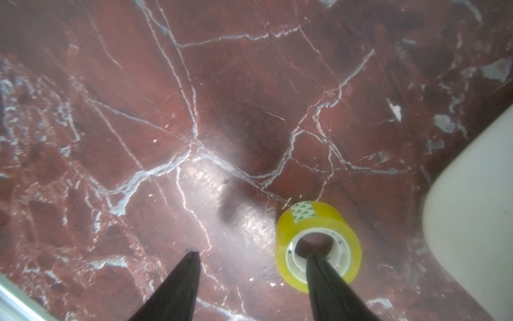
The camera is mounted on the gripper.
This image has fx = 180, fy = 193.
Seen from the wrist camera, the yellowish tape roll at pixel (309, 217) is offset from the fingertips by 3.1 cm to the right.
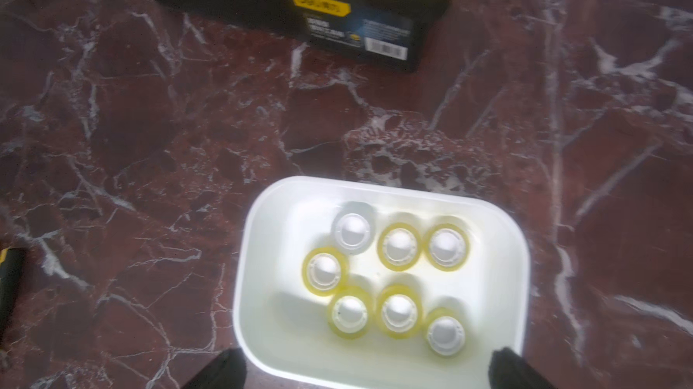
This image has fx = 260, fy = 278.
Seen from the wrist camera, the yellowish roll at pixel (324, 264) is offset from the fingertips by 4.9 cm to the left.
